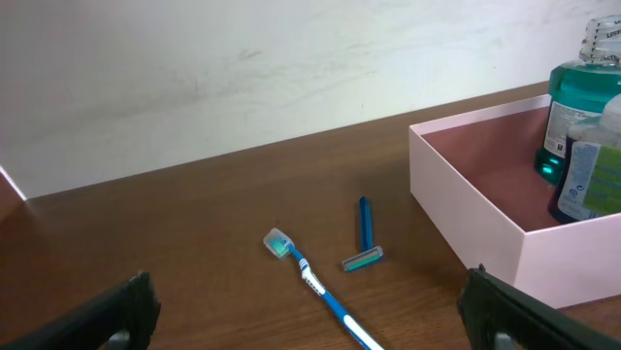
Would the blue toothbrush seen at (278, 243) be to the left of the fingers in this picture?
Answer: yes
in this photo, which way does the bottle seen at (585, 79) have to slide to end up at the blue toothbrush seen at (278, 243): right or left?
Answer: left
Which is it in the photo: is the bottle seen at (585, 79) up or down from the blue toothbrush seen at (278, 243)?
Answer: up
